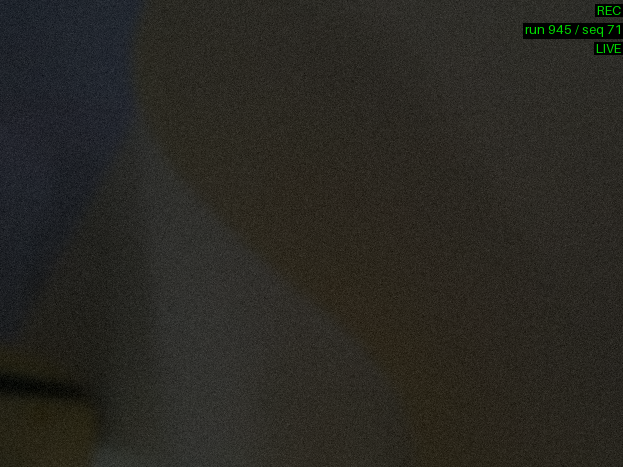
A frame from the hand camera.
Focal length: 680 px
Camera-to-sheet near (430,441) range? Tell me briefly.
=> Maybe 105 millimeters.
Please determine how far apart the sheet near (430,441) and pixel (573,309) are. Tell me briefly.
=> roughly 32 millimeters
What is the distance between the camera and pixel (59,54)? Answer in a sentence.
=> I'd estimate 129 millimeters.
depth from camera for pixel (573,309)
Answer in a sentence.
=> The depth is 91 millimeters.
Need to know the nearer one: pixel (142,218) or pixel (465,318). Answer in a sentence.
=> Pixel (465,318) is closer.
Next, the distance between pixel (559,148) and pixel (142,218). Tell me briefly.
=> About 74 millimeters, straight-line.
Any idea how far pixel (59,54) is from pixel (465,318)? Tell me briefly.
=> Roughly 86 millimeters.
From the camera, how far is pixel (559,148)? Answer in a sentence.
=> It's roughly 89 millimeters from the lens.
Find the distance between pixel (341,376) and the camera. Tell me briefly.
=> Close to 110 millimeters.
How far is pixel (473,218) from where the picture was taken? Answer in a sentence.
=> I'd say 96 millimeters.
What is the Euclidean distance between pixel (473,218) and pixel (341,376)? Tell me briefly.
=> About 34 millimeters.
